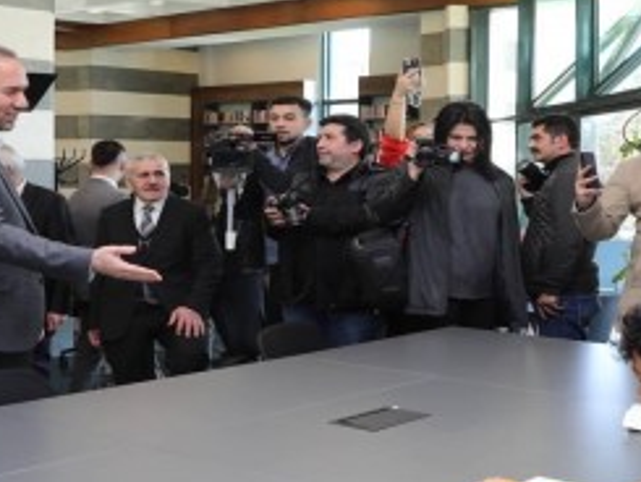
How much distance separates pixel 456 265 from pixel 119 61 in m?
12.2

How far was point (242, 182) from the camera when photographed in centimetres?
496

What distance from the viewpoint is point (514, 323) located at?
15.1ft

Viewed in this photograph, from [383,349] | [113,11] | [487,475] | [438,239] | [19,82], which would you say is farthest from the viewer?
[113,11]

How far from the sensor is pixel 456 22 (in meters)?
11.7

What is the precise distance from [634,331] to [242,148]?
3.17 metres

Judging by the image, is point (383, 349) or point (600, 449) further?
point (383, 349)

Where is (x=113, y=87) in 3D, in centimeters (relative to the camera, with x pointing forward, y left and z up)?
(1580, 307, 227)

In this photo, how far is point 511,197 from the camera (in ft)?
15.0

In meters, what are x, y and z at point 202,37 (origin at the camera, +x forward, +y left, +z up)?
(14.45, 1.60, 2.74)

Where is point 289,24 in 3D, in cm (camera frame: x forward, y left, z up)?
(1303, 39, 263)

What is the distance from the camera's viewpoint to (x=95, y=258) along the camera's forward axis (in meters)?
2.83

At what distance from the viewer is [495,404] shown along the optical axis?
290 centimetres

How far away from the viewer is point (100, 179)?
6.16 meters

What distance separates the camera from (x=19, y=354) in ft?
10.4

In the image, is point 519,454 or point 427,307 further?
point 427,307

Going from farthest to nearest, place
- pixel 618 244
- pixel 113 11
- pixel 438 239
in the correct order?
pixel 113 11 → pixel 618 244 → pixel 438 239

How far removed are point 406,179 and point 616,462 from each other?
6.87 feet

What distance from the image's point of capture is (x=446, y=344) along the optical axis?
390 centimetres

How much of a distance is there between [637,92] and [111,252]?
6488 millimetres

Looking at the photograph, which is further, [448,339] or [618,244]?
[618,244]

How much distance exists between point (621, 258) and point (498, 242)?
322cm

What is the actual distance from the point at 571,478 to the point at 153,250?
2.90 metres
